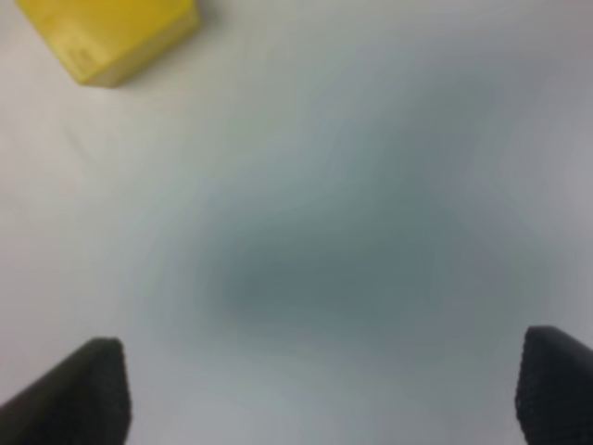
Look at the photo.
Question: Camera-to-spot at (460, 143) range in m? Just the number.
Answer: 0.215

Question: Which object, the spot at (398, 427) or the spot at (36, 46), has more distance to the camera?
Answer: spot at (398, 427)

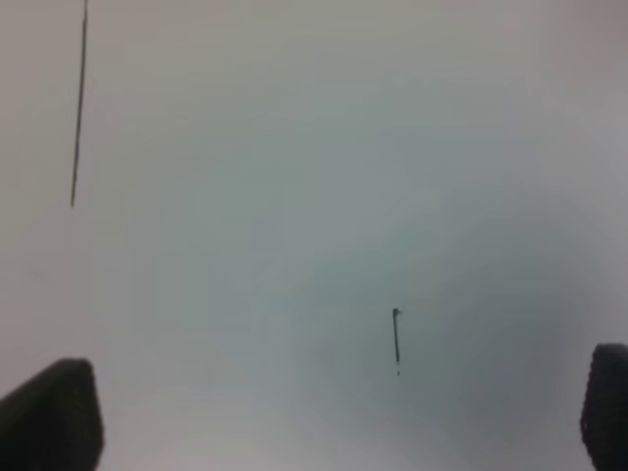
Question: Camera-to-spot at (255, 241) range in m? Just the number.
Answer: 0.412

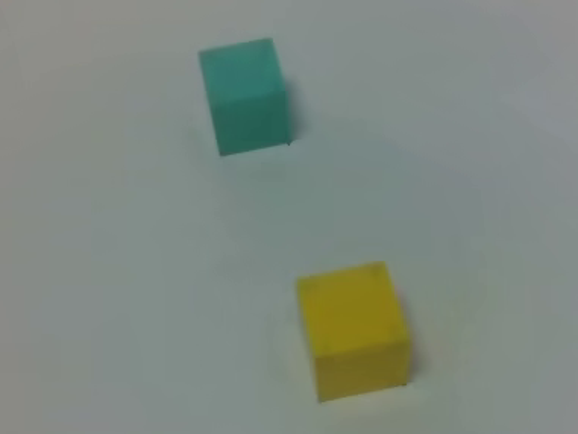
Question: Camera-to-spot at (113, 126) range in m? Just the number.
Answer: 0.514

